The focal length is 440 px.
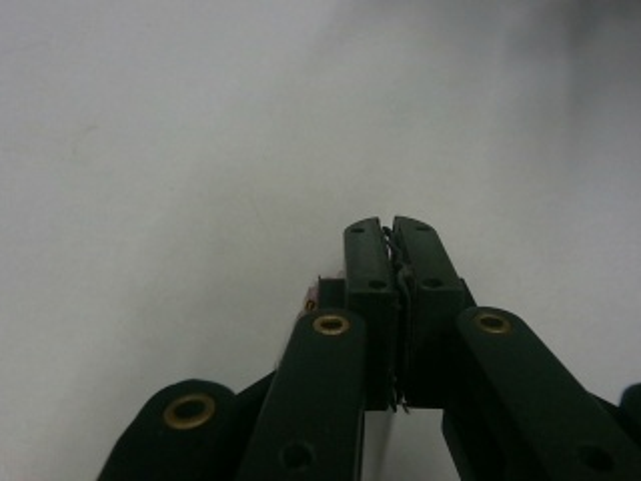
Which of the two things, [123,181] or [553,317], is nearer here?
[553,317]

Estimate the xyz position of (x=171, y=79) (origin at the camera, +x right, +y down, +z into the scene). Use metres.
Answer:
(-0.057, -0.061, 0.169)

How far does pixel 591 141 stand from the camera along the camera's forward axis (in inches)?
5.40

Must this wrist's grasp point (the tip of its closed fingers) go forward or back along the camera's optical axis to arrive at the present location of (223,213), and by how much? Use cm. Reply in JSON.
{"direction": "forward", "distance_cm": 2.3}

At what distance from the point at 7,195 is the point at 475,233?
150mm

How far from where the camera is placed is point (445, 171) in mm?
136

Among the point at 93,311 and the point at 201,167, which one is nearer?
the point at 93,311

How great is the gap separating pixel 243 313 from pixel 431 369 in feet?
0.20

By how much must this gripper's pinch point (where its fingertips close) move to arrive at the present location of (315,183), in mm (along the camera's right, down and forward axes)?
(-17, -26, 26)

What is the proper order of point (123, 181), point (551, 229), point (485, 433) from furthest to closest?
point (123, 181)
point (551, 229)
point (485, 433)

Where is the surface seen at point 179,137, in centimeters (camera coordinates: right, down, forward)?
(-4.9, -3.6, 15.3)

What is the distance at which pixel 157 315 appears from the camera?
0.12 m

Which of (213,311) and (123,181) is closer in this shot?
(213,311)

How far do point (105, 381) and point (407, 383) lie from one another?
8.0 centimetres

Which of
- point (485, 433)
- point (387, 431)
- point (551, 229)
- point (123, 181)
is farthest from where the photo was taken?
point (123, 181)

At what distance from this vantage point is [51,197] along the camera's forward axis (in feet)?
0.48

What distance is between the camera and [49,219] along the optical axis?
0.14m

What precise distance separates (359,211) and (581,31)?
0.394 feet

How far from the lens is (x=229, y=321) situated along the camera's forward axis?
0.389ft

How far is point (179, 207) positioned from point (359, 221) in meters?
0.06

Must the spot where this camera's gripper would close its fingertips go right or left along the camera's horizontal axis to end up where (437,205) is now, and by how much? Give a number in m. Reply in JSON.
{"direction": "right", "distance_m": 0.020}

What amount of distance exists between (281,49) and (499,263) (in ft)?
0.39

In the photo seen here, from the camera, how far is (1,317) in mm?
125

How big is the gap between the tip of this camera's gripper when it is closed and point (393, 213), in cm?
2.5

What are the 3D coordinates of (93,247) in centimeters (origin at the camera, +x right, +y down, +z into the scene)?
(-6.8, 0.2, 13.4)

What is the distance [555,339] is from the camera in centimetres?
10.8

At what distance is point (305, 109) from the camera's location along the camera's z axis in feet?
0.51
